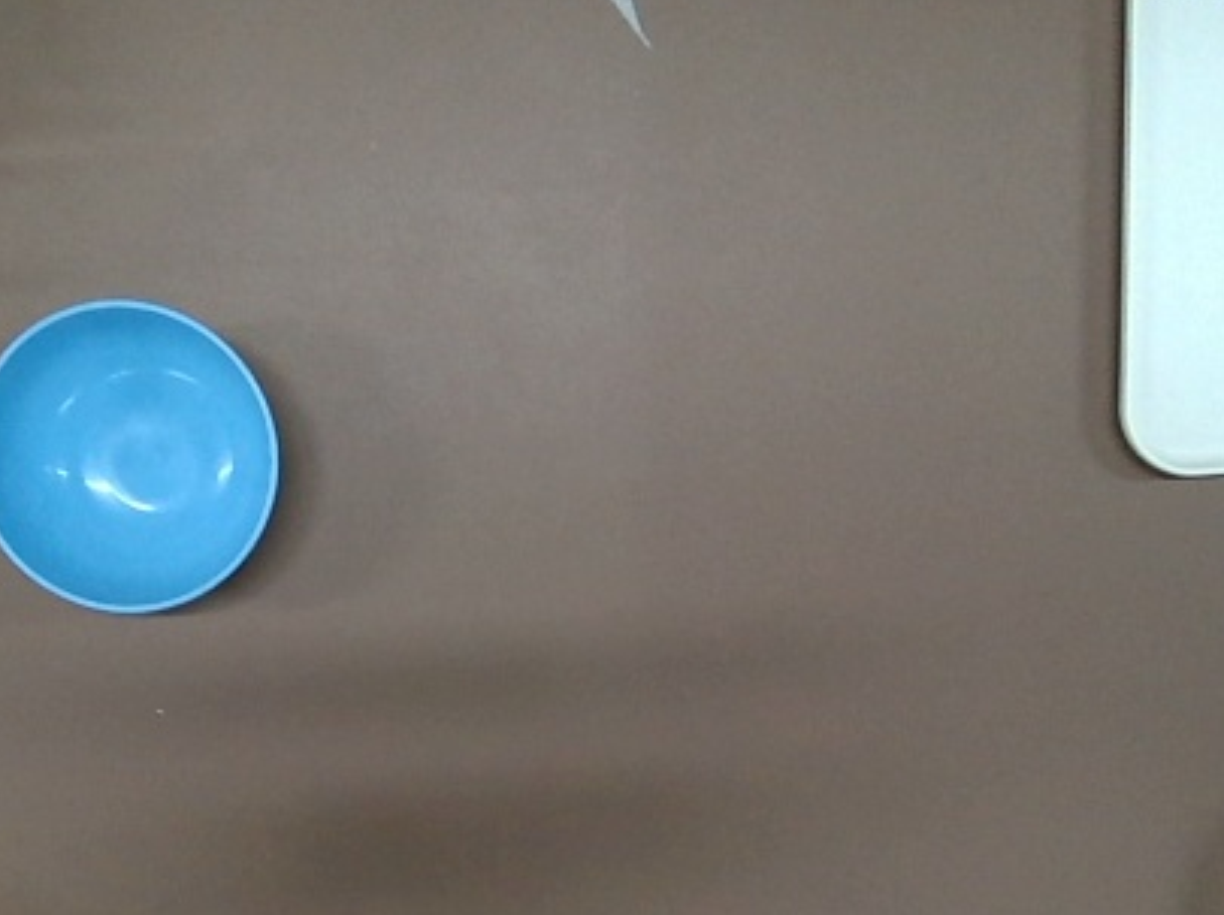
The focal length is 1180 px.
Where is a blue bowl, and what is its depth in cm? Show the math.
Pixel: (119, 430)
Opposite edges: (123, 303), (123, 611)
Size in the image = 611 - 303 = 308 px
Physical size ≈ 13.4 cm
Distance from the camera = focal length * physical size / size in the image = 1180 * 13.4 / 308 = 51.3 cm
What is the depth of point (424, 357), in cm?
54.6
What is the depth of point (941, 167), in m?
0.534
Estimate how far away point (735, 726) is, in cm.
57.1
